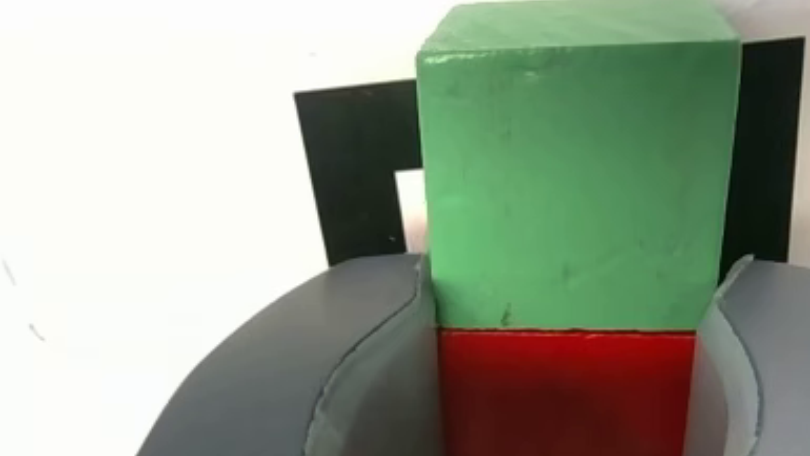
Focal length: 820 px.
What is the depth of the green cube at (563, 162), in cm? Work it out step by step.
Real size ~ 3.8 cm
Edge pixels: (423, 162), (729, 162)
Apparent size = 729 - 423 = 306 px
Distance from the camera = focal length * real size / apparent size = 820 * 3.8 / 306 = 10.2 cm
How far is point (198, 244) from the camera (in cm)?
18.3
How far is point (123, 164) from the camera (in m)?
0.176
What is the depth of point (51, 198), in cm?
18.2
